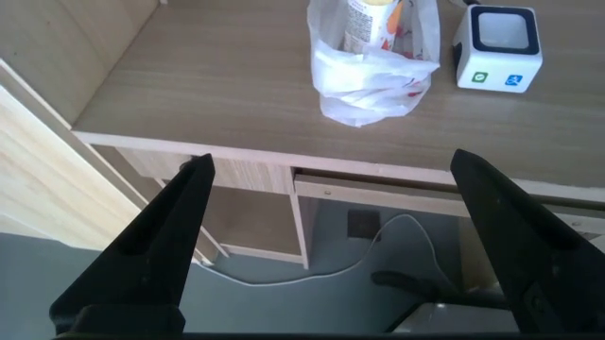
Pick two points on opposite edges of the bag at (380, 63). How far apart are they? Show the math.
True size: about 15.8 cm
Edge pixels: (311, 63), (439, 63)
Apparent size = 439 - 311 = 128 px
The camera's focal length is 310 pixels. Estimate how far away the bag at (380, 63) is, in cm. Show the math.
Distance = focal length * true size / apparent size = 310 * 15.8 / 128 = 38.3 cm
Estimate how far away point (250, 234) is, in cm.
96.4
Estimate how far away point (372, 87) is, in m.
0.378
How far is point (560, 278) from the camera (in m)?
0.075
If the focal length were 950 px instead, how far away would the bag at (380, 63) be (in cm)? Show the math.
Distance = focal length * true size / apparent size = 950 * 15.8 / 128 = 117.3 cm
